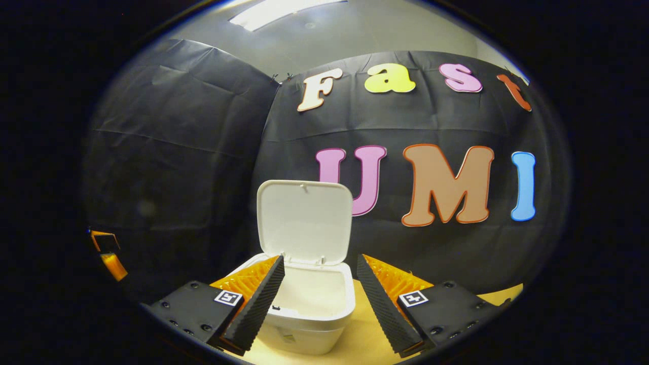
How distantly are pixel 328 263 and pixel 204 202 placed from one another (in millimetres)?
690

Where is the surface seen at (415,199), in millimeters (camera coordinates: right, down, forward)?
(330, 3, 510)

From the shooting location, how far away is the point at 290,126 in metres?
0.840

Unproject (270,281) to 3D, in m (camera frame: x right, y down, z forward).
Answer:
(-0.036, 0.070, 0.106)

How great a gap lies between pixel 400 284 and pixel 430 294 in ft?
0.093

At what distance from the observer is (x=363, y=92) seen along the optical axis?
2.022 feet

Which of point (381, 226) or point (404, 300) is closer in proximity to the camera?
point (404, 300)

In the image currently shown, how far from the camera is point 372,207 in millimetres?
603

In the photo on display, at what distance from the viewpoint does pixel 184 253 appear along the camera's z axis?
1.808ft

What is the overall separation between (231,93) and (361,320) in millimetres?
1385

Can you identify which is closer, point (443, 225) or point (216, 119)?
point (443, 225)

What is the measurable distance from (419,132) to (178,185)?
3.438 ft

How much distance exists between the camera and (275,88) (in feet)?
3.315

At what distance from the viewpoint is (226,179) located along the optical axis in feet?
2.565

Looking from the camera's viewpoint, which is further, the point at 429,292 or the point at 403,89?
the point at 403,89

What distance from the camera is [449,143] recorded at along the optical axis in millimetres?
420

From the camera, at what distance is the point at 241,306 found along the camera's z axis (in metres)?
0.064
